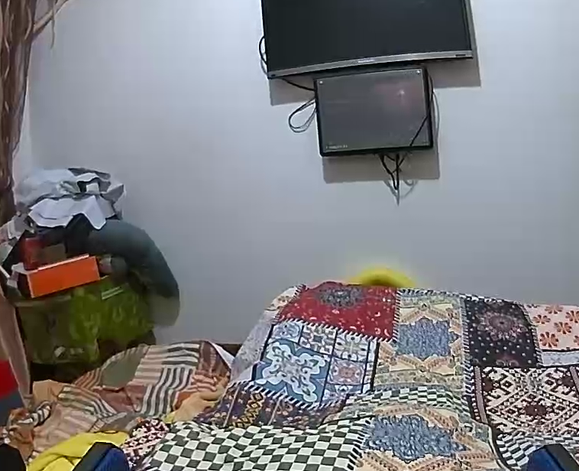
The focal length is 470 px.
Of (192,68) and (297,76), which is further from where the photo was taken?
(192,68)

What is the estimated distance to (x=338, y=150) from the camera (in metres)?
1.630

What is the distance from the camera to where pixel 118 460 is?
9.5 centimetres

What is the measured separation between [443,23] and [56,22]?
186.7 cm

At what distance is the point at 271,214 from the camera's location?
5.993 feet

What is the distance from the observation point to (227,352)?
4.066ft

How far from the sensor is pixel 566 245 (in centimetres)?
146.9

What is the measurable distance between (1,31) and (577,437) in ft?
8.647

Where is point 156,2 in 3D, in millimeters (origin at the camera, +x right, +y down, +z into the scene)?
(-597, -1056, 1872)

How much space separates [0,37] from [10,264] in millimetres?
1146

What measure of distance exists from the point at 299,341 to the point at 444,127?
1040mm

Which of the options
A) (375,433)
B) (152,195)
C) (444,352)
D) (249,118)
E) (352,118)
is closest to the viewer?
(375,433)

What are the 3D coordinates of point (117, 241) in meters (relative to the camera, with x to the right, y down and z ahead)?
(-0.675, 0.005, 1.771)

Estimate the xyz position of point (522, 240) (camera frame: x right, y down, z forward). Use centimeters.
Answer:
(81.8, -0.6, 152.5)

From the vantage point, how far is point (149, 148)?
77.26 inches

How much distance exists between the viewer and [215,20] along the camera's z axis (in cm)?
179.2

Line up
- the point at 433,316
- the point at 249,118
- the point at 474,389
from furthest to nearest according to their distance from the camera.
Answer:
the point at 249,118 > the point at 433,316 > the point at 474,389

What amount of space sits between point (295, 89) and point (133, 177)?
2.645 feet

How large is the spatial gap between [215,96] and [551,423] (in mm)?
1654

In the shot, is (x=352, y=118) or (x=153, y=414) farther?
(x=352, y=118)

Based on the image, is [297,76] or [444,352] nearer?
[444,352]

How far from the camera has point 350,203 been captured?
5.641ft

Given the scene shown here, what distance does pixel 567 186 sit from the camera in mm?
1441
